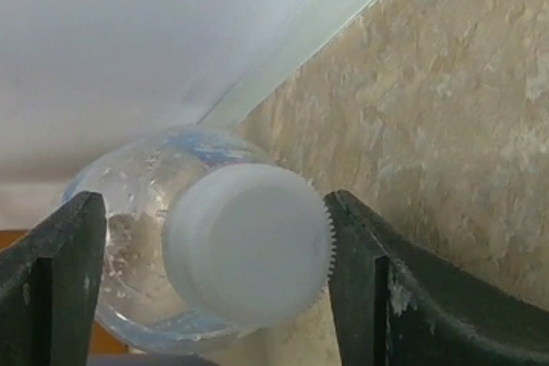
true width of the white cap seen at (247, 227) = 0.033 metres
